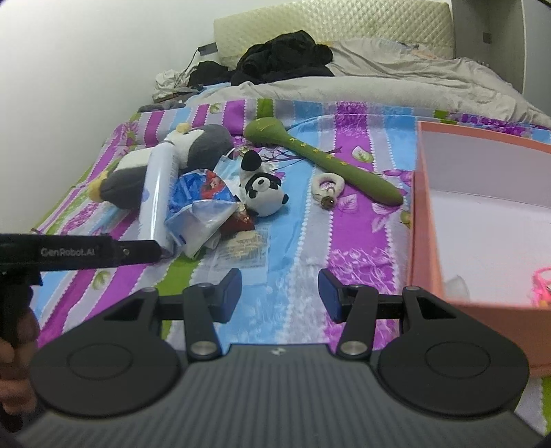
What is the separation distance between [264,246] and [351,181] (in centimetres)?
18.1

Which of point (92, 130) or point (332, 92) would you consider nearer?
point (332, 92)

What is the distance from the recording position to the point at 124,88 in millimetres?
1319

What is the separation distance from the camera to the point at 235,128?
0.677 m

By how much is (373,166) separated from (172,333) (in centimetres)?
42.1

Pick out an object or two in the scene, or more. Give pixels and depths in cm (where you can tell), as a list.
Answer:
- orange box (427,248)
- green stick (324,159): 45.6 cm

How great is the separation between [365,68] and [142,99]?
4.908 ft

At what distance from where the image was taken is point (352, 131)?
55.9 cm

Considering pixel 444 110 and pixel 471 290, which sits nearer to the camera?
pixel 471 290

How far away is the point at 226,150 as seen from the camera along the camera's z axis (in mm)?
496

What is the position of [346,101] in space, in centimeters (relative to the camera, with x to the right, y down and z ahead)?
(17.0, -28.2, 59.6)

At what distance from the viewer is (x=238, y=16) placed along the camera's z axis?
4.942 feet

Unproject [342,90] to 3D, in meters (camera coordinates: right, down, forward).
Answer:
(0.166, -0.321, 0.611)

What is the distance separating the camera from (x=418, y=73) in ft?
2.439

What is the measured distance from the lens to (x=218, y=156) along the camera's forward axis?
1.588 feet

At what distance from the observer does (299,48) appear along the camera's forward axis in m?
0.922

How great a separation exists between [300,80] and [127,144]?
2.191ft
